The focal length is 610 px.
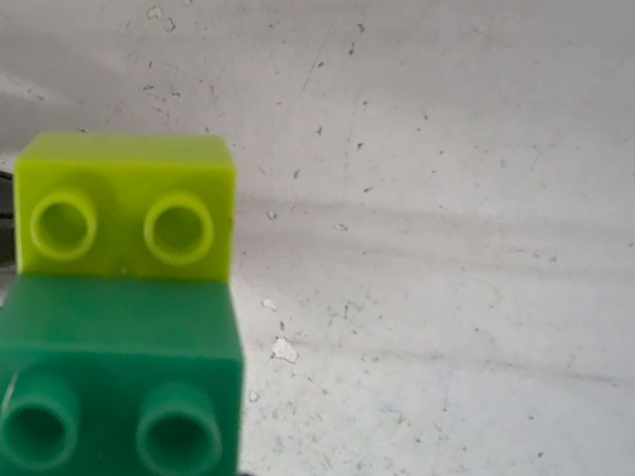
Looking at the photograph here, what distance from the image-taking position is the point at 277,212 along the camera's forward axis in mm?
182

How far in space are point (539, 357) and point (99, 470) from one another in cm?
16.8

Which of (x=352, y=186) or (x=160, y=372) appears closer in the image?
(x=160, y=372)

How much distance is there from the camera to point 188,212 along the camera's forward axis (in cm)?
8.3

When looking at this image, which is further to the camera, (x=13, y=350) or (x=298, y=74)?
(x=298, y=74)

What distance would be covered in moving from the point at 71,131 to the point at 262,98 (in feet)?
0.18

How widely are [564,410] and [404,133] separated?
0.10 meters

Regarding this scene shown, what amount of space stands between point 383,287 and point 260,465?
7.0 cm

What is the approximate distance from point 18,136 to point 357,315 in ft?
0.37

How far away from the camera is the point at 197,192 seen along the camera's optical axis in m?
0.08

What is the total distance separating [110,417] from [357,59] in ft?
0.41

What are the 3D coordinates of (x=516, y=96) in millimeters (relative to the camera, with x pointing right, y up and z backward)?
(49, 36, -184)

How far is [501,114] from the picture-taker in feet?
0.61

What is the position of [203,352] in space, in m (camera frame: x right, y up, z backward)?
(-0.014, -0.013, -0.073)

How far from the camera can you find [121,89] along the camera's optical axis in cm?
15.9

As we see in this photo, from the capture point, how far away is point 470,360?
8.39 inches

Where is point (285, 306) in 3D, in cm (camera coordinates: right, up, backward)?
(-1.1, -1.9, -19.5)

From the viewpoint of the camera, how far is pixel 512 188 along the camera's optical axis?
0.19 m

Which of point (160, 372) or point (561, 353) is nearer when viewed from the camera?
point (160, 372)

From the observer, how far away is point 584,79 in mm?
187

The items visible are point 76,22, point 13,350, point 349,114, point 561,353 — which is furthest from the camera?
point 561,353

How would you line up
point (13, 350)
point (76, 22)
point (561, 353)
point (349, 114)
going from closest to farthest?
point (13, 350) → point (76, 22) → point (349, 114) → point (561, 353)

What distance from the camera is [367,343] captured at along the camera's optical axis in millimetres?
205
